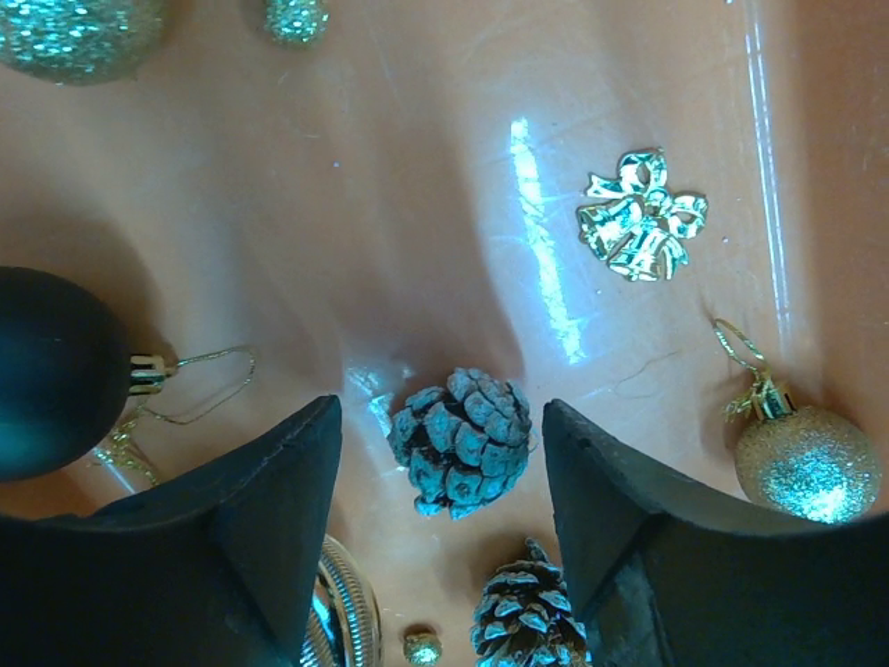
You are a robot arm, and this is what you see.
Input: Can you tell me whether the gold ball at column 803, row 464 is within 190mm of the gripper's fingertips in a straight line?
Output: Yes.
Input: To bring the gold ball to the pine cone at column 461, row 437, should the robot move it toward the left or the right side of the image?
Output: Left.
